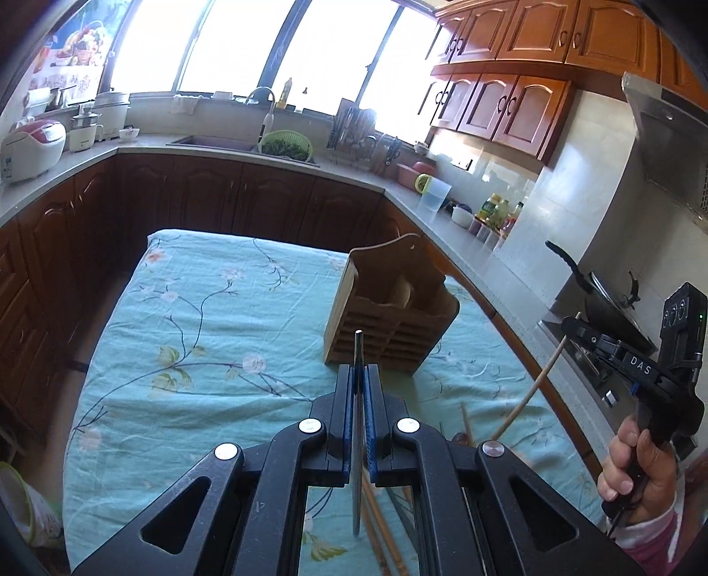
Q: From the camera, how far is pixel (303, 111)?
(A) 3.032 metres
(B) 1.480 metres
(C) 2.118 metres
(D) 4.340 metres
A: (B)
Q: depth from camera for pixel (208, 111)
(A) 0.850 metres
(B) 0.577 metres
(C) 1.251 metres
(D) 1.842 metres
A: (C)
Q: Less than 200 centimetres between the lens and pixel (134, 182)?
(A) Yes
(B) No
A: (A)
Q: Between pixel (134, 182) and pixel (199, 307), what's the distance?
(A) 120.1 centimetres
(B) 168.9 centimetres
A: (A)
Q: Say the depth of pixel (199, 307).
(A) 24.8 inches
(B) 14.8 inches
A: (B)
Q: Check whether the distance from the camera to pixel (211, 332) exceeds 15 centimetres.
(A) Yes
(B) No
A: (A)
